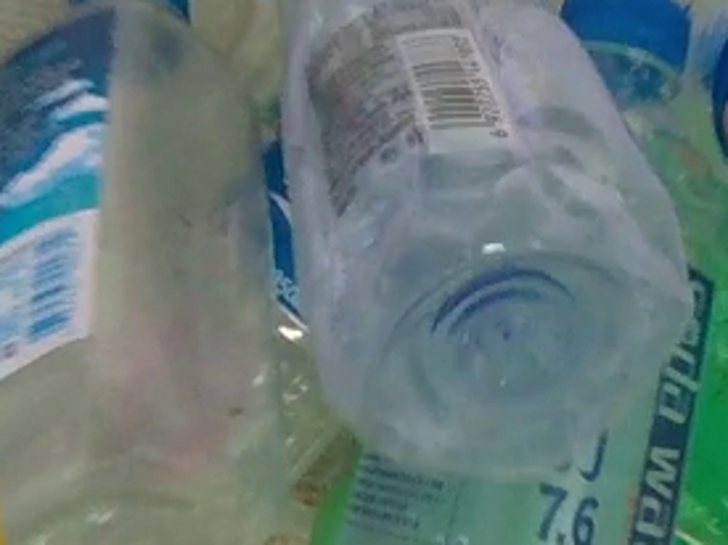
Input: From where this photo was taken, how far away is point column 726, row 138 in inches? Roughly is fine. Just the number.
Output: 9
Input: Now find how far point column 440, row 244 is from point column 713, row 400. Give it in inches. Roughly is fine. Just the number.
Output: 4
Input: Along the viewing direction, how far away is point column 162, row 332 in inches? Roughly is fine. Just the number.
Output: 7
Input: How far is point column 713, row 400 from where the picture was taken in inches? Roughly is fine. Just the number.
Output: 9
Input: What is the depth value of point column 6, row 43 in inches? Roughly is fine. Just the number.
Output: 10
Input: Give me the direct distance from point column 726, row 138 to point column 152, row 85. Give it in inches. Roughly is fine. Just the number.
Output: 5
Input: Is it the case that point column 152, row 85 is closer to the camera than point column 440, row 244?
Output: Nope
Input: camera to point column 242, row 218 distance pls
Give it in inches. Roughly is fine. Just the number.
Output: 9
